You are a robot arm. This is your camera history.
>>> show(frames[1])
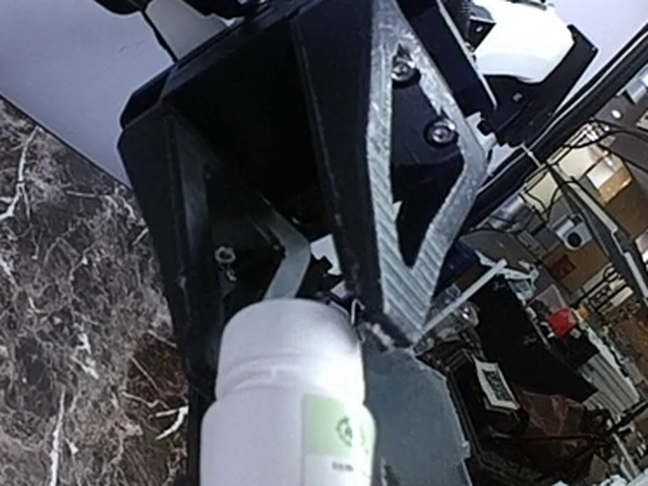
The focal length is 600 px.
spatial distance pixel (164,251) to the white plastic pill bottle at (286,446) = 6.3 cm
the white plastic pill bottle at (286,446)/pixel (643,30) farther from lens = pixel (643,30)
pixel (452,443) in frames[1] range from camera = 87.1 cm
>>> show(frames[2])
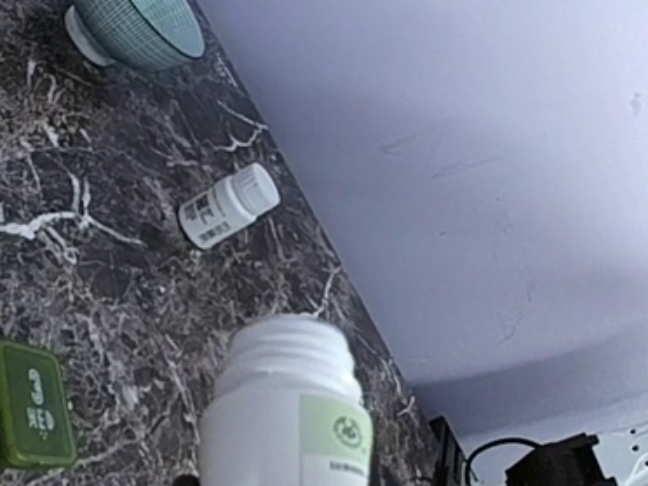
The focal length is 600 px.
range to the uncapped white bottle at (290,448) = 8.1 cm
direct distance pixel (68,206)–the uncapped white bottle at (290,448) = 22.4 cm
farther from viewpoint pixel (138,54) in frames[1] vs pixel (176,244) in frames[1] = pixel (138,54) in frames[1]
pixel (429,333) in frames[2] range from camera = 72.1 cm
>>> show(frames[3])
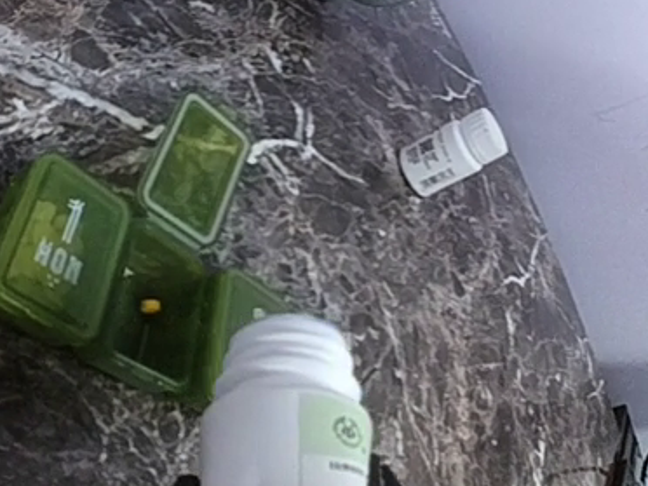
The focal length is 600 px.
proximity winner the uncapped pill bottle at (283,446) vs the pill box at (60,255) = the uncapped pill bottle
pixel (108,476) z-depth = 13.6 cm
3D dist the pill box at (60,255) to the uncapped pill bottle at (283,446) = 6.9 cm
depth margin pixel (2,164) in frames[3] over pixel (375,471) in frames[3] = 5.3 cm
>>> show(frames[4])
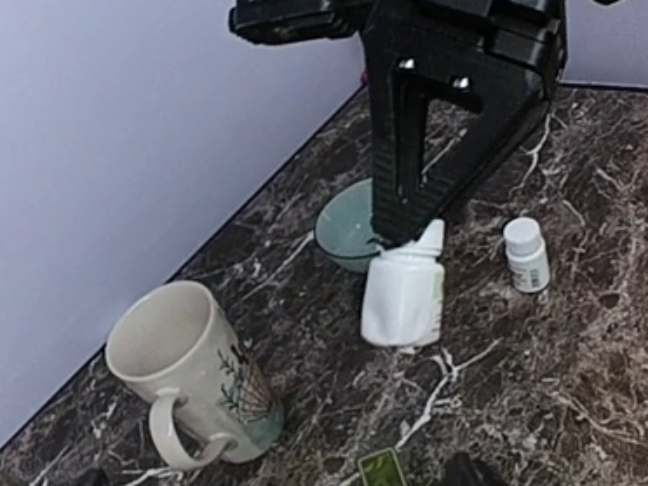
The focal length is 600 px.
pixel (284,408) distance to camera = 49.5 cm
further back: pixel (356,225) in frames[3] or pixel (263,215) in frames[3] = pixel (356,225) in frames[3]
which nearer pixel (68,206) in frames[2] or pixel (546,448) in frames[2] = pixel (68,206) in frames[2]
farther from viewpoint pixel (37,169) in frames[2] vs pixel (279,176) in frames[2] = pixel (279,176) in frames[2]
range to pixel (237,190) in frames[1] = 16.8 cm
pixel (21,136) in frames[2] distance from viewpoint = 25.4 cm
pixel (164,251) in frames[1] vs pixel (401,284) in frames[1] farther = pixel (164,251) in frames[1]
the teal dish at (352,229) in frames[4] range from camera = 57.6 cm
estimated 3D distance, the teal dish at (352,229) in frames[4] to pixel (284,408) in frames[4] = 18.3 cm
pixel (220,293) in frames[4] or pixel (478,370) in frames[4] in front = pixel (478,370) in frames[4]
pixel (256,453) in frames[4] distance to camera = 46.4 cm
